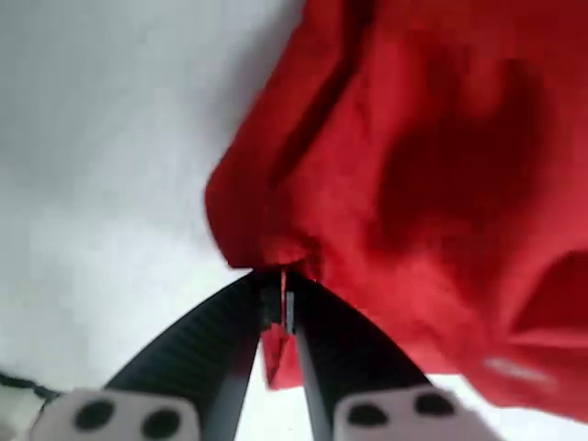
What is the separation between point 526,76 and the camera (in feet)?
0.306

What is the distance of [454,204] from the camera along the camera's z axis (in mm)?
111

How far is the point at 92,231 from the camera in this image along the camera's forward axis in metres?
0.133

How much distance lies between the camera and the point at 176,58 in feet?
0.334

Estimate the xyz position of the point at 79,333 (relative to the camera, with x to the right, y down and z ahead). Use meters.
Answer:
(-0.086, 0.043, 0.160)

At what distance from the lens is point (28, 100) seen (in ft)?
0.368

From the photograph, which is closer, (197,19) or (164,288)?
(197,19)

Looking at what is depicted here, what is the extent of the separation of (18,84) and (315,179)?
83mm

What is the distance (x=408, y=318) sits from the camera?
0.131m

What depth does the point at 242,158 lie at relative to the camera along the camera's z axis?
11.0cm

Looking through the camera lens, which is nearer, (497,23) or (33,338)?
(497,23)

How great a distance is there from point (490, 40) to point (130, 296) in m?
0.133

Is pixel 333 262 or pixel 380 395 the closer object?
pixel 380 395

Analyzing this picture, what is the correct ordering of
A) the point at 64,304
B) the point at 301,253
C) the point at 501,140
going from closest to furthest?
the point at 501,140
the point at 301,253
the point at 64,304

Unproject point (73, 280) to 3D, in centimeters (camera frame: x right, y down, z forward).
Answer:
(-8.0, 2.1, 14.5)

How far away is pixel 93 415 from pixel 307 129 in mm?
75

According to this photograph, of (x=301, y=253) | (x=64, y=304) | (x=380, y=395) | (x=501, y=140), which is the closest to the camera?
(x=380, y=395)

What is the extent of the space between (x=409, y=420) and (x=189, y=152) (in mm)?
85

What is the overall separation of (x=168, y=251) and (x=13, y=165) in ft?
0.169

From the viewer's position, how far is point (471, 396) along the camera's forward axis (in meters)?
0.151

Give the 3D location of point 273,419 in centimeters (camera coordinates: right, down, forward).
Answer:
(-1.2, 8.3, 17.4)

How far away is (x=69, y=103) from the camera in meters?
0.111
